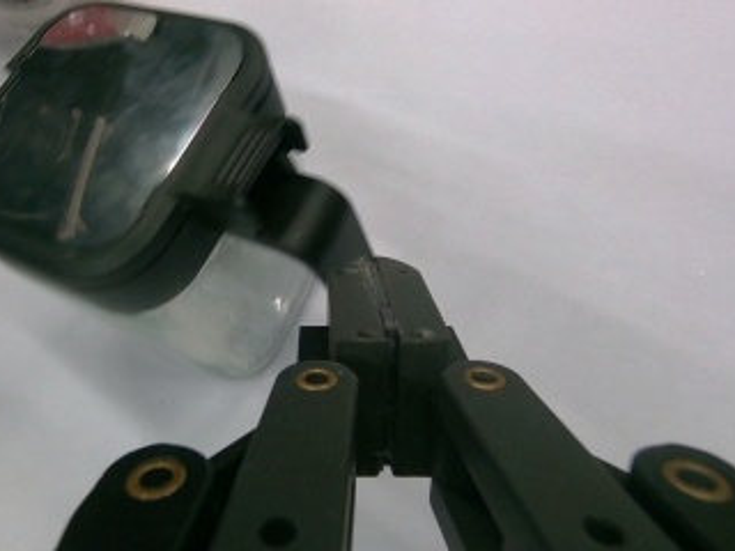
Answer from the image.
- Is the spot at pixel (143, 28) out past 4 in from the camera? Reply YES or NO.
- YES
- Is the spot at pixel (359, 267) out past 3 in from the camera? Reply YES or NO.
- YES
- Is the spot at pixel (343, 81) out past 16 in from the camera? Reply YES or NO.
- NO
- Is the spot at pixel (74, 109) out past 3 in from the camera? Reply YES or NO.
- YES
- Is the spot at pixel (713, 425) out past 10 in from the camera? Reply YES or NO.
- NO
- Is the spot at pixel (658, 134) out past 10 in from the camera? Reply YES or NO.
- NO
